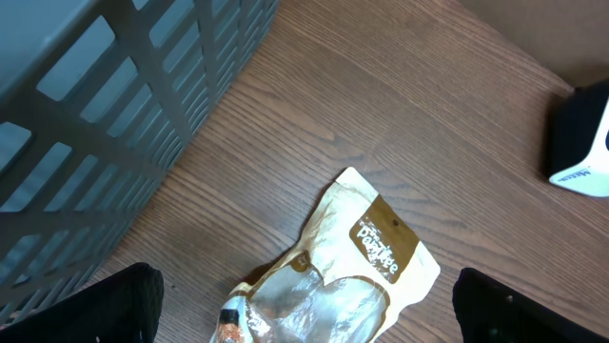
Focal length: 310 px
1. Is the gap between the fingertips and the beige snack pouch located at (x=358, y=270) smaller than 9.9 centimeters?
Nope.
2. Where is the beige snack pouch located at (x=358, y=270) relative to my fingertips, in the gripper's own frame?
Right by 5.0 centimeters, then down by 14.1 centimeters, then forward by 15.2 centimeters.
